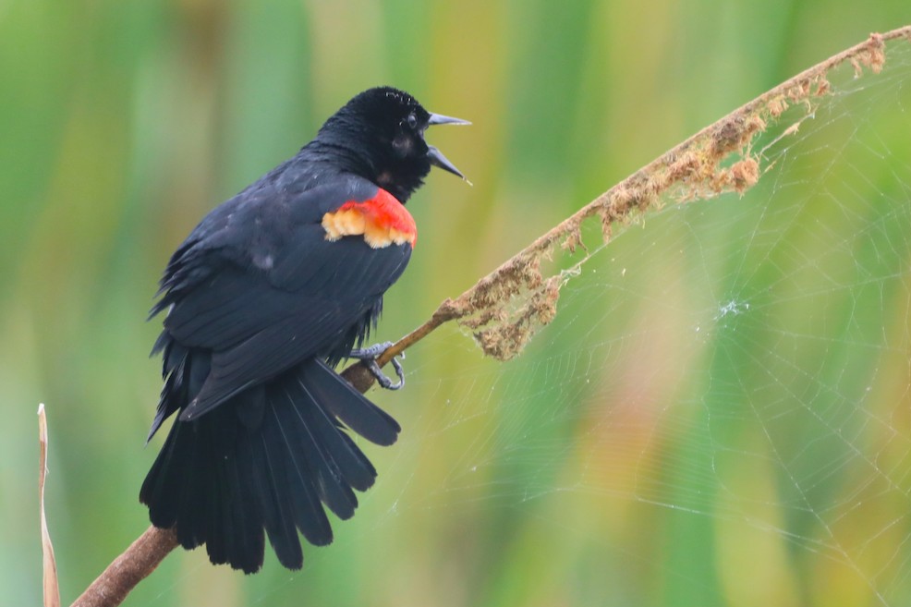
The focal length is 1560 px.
Q: Estimate the black bird's real width, not how big it looks in the image. (Unit: cm)
A: 10.0
Q: Checking: how far is the dry curved stem at 676,179 from my camera right now? (Unit: cm)
A: 52.1
Q: I'd like the distance from the camera to the black bird. (Unit: cm)
A: 60.2
